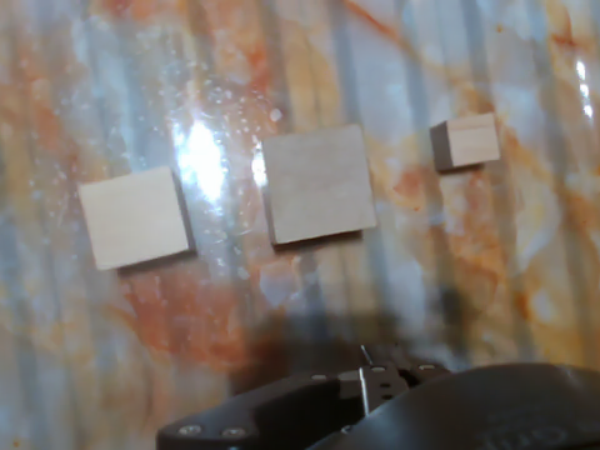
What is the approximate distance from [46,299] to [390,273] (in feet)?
0.716

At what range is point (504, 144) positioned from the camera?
1.263 feet

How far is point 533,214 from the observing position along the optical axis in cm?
38.7

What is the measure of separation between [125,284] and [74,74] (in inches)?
5.31

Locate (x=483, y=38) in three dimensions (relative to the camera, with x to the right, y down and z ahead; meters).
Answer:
(0.123, -0.125, 0.384)

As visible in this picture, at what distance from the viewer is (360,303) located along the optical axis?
37.2cm

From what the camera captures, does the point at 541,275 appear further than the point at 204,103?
Yes

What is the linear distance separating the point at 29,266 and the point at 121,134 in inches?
3.91

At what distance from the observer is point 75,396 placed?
34.8 centimetres

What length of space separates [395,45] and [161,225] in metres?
0.195

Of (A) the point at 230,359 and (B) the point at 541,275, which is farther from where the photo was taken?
(B) the point at 541,275

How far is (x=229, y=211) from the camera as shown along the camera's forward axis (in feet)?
1.186

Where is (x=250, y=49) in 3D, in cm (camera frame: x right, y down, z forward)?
(-3.2, -11.3, 36.5)

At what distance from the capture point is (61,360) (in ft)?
1.138

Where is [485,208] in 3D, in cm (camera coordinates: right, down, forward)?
(12.4, -1.1, 38.3)

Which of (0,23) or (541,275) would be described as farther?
(541,275)

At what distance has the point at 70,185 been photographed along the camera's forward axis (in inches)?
13.77

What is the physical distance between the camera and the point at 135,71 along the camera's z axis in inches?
14.02

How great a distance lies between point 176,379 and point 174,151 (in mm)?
144

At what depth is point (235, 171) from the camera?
362 millimetres

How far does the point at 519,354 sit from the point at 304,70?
0.779 feet
